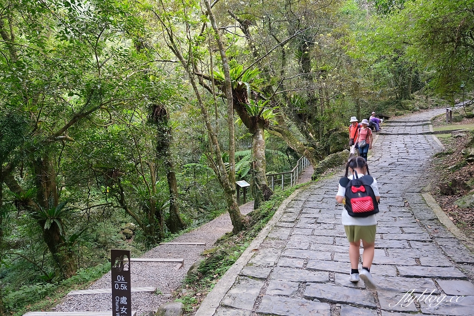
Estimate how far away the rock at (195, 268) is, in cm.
528.5
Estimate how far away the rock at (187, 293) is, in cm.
433.4
